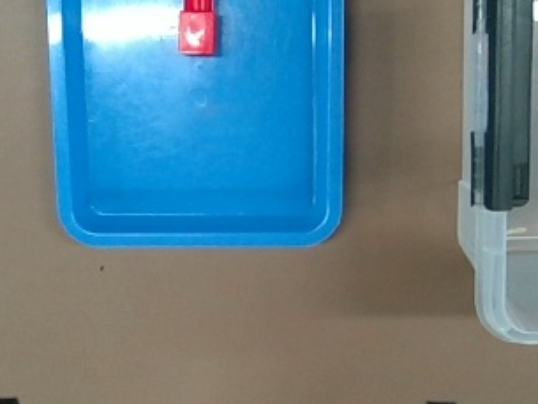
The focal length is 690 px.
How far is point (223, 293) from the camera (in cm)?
67.8
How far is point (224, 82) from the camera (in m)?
0.643
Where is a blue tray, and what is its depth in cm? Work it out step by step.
Pixel: (198, 150)
Endpoints: (50, 58), (343, 58)
Size in pixels = 343 - 50 = 293 px
Actual size ≈ 26.5 cm
Depth = focal length * actual size / size in pixels = 690 * 26.5 / 293 = 62.4 cm
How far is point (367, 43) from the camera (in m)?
0.637
